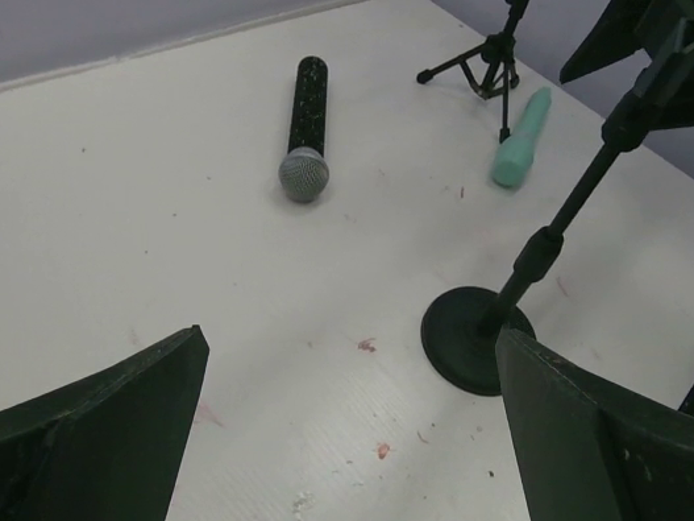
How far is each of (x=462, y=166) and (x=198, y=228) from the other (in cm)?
32.4

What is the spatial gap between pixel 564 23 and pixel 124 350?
76.9 centimetres

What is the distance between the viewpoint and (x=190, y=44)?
0.693m

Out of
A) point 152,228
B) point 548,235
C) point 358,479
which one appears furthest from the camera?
point 152,228

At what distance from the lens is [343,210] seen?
1.800 ft

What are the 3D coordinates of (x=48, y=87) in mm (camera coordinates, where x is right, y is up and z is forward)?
(-332, 191, 591)

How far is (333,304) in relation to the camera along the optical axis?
474 millimetres

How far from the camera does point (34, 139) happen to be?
539 mm

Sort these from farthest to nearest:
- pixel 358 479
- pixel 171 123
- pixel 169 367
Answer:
1. pixel 171 123
2. pixel 358 479
3. pixel 169 367

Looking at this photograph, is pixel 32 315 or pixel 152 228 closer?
pixel 32 315

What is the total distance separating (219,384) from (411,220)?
267 millimetres

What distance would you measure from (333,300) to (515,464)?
209 millimetres

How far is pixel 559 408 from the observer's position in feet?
0.325

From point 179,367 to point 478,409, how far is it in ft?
1.151

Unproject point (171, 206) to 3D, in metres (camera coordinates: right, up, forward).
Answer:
(-0.170, 0.052, 0.513)

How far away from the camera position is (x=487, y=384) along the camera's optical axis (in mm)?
435

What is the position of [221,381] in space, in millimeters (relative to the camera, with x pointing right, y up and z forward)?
(-99, -96, 410)

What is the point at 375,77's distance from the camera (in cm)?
72.2

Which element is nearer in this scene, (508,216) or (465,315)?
(465,315)

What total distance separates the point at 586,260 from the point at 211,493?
45.0 cm

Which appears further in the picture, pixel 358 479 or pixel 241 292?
pixel 241 292

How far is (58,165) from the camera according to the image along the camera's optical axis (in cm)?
52.1

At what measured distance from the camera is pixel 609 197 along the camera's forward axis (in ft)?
2.115
